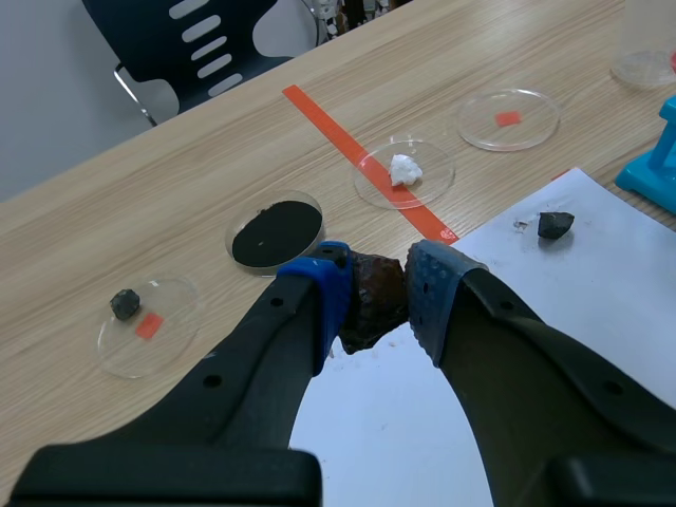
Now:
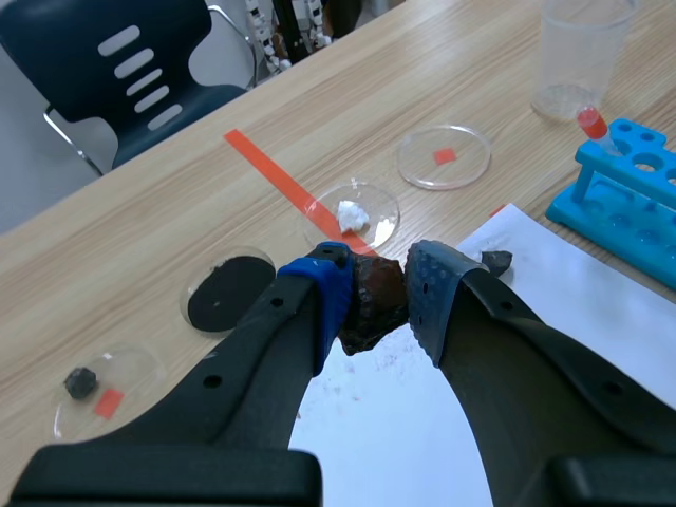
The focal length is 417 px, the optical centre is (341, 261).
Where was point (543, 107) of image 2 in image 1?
[624, 72]
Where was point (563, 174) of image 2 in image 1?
[640, 142]
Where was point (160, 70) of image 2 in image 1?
[224, 37]
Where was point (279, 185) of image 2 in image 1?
[333, 138]
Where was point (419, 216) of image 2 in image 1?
[476, 175]
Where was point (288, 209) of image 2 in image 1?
[341, 161]
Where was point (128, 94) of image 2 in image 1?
[192, 59]
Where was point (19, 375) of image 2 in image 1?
[71, 293]
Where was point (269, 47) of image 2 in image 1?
[332, 24]
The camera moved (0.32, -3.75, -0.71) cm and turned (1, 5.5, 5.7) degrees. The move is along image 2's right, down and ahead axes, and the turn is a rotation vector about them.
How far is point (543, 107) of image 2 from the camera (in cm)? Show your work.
Same point in image 1: (624, 72)
Lens distortion: small
Corrected for the turn = (624, 72) rotated by (-1, -5.5, -5.7) degrees = (549, 67)
Disparity in y = 67 - 107 = -40 px
Pixels from centre = 67 - 261 = -194 px
Depth = (focal length × move down - pixels from centre × move ahead) / disparity = (417 × (-3.75) - (-194) × (-0.71)) / (-40) = (-1563.75 - 137.74) / (-40) = -1701.49 / (-40) = 42.5 cm
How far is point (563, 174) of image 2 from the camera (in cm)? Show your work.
Same point in image 1: (640, 142)
Lens distortion: small
Corrected for the turn = (640, 142) rotated by (-1, -5.5, -5.7) degrees = (570, 131)
Disparity in y = 131 - 174 = -43 px
Pixels from centre = 131 - 261 = -130 px
Depth = (focal length × move down - pixels from centre × move ahead) / disparity = (417 × (-3.75) - (-130) × (-0.71)) / (-43) = (-1563.75 - 92.3) / (-43) = -1656.05 / (-43) = 38.5 cm
